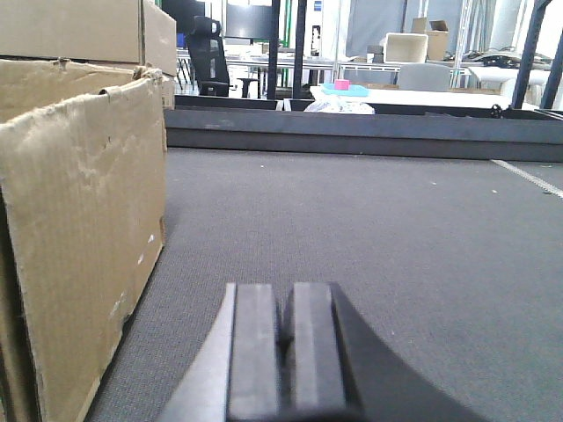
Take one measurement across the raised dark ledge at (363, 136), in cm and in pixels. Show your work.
Actual span ≈ 8.1 cm
Edge pixels: (363, 154), (365, 115)
Apparent span = √((365 - 363)² + (154 - 115)²) = 39 px
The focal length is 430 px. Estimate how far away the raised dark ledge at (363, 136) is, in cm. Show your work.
Depth = focal length × actual span / apparent span = 430 × 8.1 / 39 = 89.3 cm
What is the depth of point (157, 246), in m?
0.45
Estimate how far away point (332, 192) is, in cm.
68.8
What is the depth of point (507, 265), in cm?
49.3
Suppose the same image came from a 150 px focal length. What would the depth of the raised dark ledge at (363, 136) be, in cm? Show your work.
Depth = focal length × actual span / apparent span = 150 × 8.1 / 39 = 31.2 cm
